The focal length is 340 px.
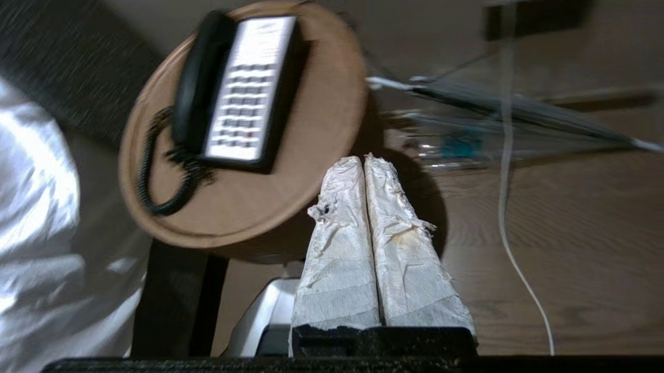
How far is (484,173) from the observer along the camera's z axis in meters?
0.89

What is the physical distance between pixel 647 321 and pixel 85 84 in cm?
123.2

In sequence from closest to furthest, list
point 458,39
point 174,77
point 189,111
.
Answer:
1. point 189,111
2. point 174,77
3. point 458,39

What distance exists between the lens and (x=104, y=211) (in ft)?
2.21

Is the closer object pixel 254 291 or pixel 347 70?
pixel 347 70

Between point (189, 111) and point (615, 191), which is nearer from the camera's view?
point (189, 111)

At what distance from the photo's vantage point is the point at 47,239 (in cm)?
56.8

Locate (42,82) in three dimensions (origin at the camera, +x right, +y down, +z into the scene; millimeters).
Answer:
(-486, -182, 555)

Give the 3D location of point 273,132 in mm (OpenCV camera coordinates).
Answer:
(-75, -73, 425)

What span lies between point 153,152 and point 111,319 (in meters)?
0.41

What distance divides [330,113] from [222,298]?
0.81 m

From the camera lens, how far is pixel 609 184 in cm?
80.3

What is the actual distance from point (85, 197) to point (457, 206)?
84.1 cm

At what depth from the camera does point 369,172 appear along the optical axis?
0.12 metres

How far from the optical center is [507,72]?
0.75 meters

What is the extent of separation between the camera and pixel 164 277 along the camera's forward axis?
32.77 inches

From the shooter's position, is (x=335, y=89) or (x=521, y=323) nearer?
(x=335, y=89)

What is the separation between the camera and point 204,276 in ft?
3.16

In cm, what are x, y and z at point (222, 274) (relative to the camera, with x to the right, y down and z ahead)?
(-34.1, 26.2, 103.6)

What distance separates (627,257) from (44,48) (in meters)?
1.23

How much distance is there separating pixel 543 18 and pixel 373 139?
1.510 ft

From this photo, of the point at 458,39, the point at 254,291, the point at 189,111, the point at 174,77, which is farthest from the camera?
the point at 254,291

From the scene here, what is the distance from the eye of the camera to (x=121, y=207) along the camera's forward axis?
2.348 ft
